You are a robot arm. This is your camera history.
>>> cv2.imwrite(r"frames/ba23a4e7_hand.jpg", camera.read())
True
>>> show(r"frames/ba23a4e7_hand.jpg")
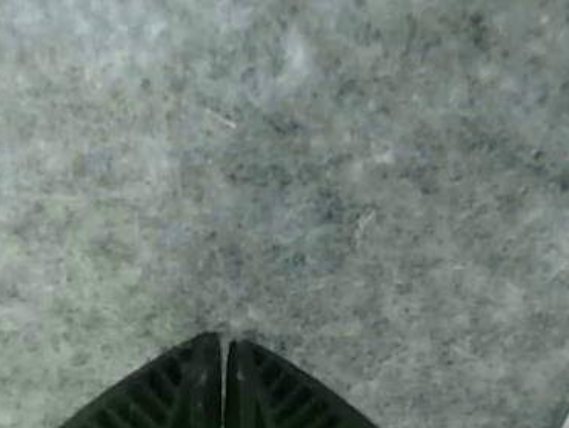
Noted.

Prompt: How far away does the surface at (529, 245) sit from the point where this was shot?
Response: about 12.4 cm

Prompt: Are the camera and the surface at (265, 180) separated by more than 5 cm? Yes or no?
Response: yes

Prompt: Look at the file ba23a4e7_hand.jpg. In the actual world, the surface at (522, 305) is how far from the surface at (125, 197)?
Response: about 7.4 cm

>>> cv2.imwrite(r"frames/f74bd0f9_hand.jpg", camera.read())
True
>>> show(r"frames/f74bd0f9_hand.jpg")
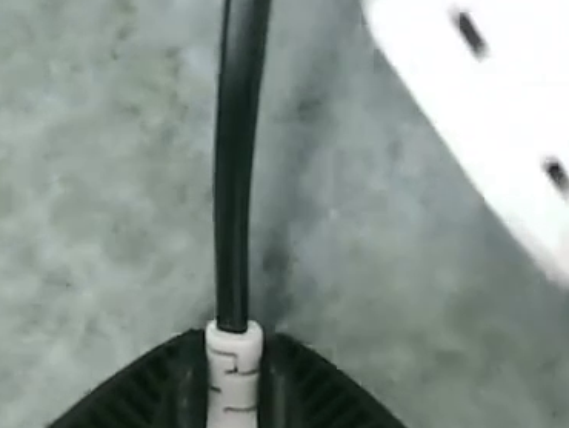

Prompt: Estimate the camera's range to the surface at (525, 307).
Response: about 12.1 cm

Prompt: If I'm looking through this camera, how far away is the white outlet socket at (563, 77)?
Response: about 8.4 cm

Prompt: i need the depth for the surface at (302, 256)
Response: about 11.8 cm

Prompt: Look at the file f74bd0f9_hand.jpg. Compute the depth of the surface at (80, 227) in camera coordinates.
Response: about 11.7 cm

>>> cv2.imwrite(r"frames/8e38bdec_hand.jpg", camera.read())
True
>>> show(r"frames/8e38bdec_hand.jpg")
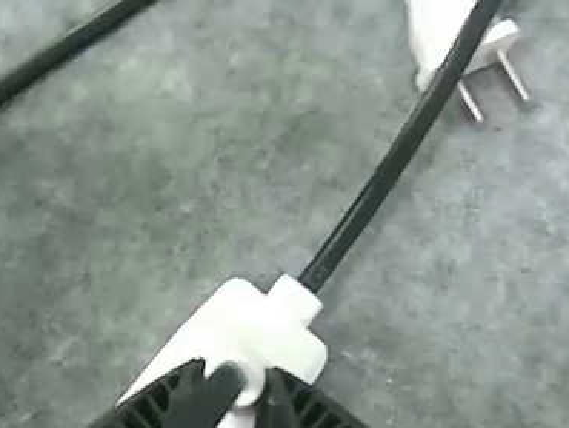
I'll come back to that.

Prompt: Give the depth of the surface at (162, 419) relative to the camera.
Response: about 10.4 cm

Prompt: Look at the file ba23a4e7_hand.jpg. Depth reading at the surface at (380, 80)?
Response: about 11.5 cm

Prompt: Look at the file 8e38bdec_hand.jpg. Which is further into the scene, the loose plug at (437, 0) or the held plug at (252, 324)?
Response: the loose plug

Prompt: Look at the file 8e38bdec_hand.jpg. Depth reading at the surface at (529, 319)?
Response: about 15.8 cm

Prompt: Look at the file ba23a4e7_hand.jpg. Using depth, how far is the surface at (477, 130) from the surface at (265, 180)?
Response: about 3.7 cm

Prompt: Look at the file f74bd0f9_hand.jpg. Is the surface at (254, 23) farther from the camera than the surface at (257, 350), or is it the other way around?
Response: the surface at (257, 350)

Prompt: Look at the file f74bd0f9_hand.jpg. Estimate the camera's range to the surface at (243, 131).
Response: about 8.9 cm

